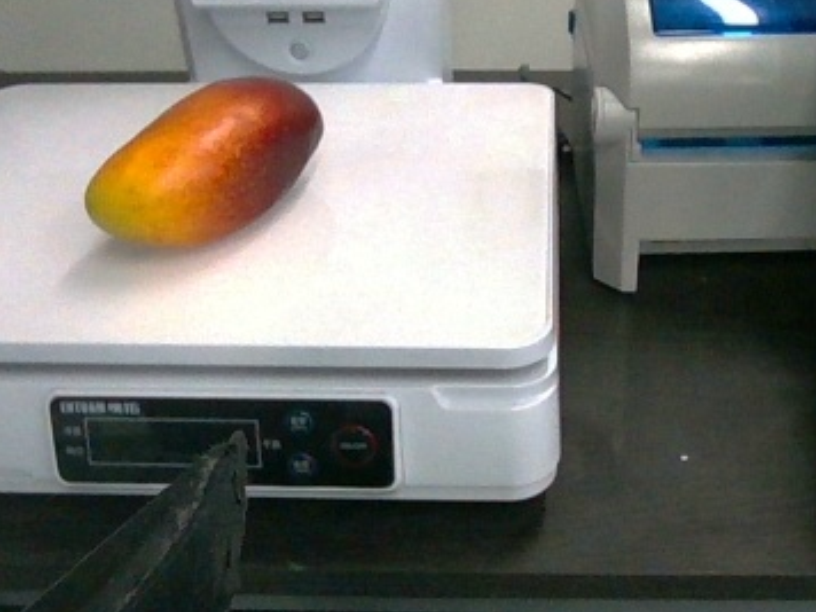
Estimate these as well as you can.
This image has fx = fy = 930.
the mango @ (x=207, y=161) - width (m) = 0.058
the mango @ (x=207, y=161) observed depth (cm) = 38.3
